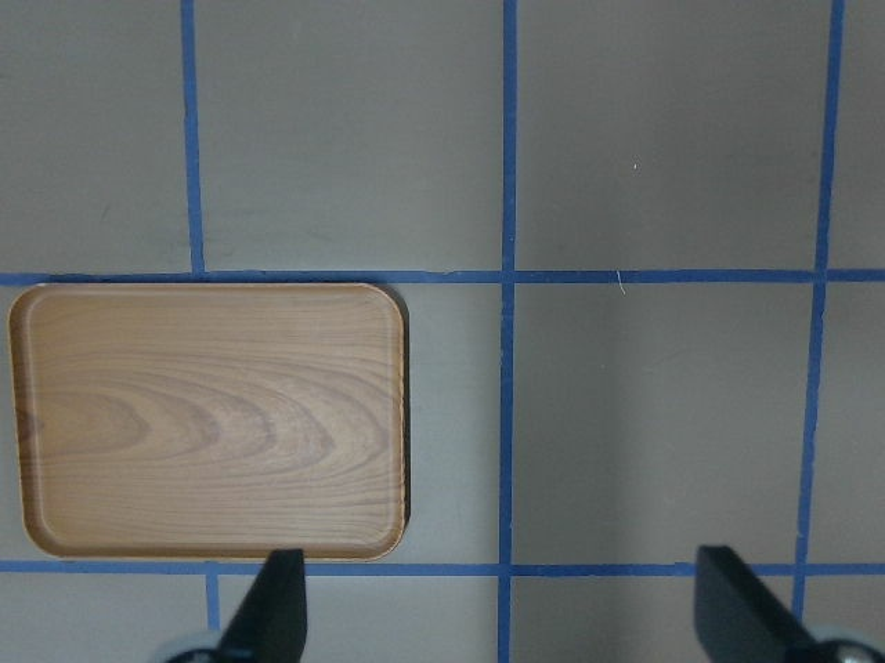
[request] Quick check: width of the brown wooden tray at (213, 420)?
[A] 30.8 centimeters
[B] 20.2 centimeters
[C] 46.9 centimeters
[reply] [A] 30.8 centimeters
